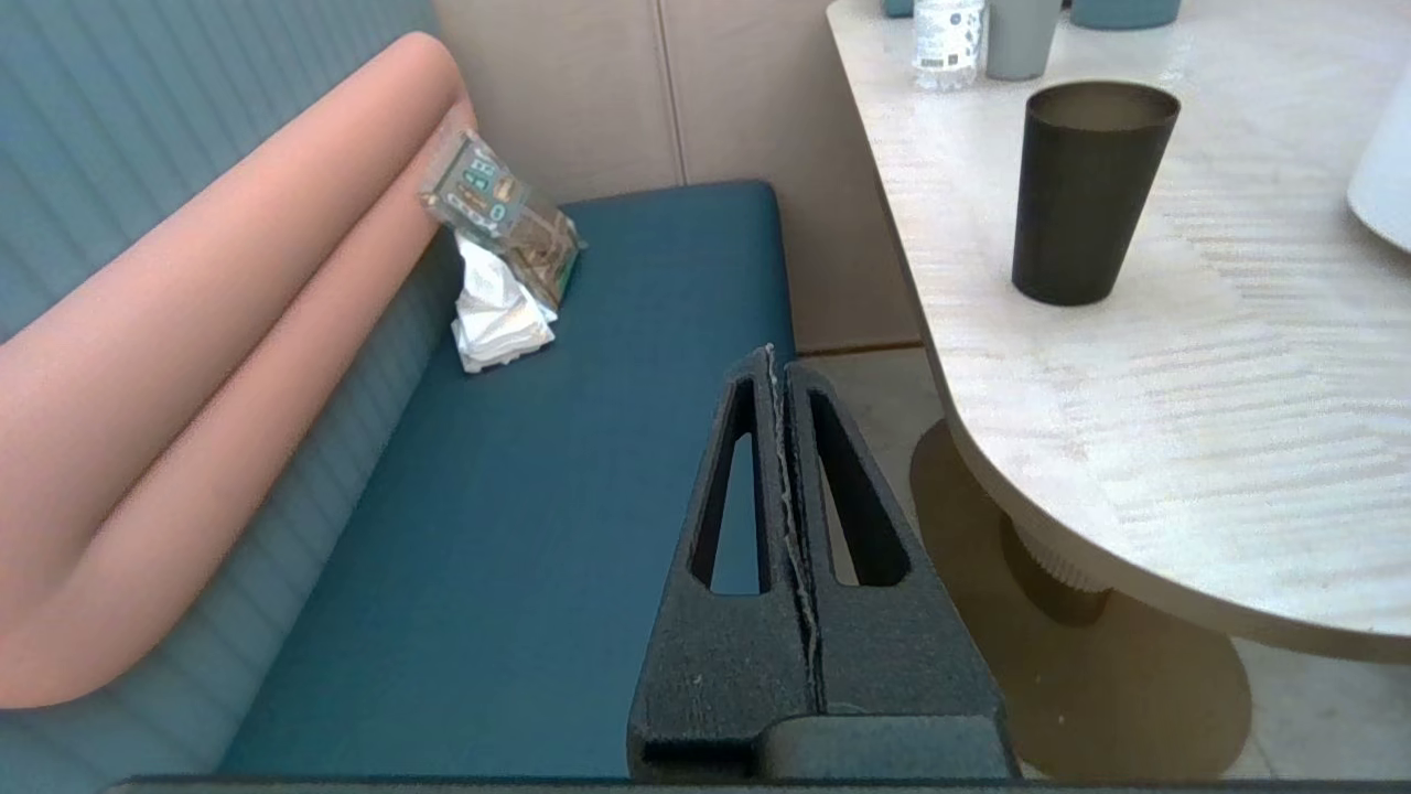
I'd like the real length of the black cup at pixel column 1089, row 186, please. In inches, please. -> approx. 5.2 inches
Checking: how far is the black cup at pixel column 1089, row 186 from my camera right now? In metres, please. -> approx. 0.398 metres
